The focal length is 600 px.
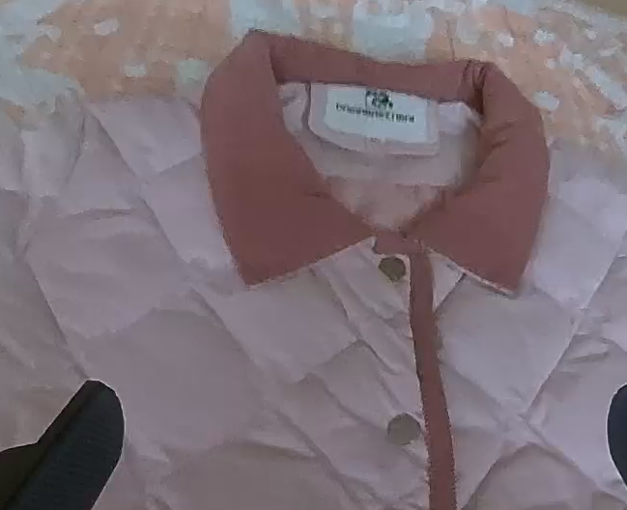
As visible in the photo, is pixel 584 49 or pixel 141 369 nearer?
pixel 141 369

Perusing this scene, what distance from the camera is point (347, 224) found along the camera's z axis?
339mm

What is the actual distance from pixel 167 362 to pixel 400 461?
0.401ft

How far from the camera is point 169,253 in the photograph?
0.32m

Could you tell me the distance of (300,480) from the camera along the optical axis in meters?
0.26

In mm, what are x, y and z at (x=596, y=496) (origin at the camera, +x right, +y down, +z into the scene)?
(140, 124, 259)

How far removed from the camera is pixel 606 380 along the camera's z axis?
296mm

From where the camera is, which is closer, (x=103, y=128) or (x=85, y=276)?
(x=85, y=276)

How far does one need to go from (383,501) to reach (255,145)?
21.4 cm

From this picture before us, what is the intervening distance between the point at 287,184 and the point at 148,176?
0.08m

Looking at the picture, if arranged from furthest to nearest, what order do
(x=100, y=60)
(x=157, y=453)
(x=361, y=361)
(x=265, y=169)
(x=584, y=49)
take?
1. (x=584, y=49)
2. (x=100, y=60)
3. (x=265, y=169)
4. (x=361, y=361)
5. (x=157, y=453)

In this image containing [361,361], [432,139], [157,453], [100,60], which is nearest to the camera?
[157,453]

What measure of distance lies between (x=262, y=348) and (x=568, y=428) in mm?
164

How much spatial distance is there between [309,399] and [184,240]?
0.11 meters

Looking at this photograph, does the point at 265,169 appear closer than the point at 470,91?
Yes

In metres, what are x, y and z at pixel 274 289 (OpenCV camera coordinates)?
(-0.021, 0.018, 0.316)

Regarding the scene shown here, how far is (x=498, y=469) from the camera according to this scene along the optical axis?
269 mm

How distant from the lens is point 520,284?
0.33 metres

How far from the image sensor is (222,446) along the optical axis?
0.27 metres

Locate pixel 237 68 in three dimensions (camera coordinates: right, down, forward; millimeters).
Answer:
(-53, -125, 385)

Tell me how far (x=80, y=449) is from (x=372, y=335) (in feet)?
0.74

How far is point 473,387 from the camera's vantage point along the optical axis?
0.29 metres

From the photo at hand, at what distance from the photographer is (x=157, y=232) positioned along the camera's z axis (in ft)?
1.07
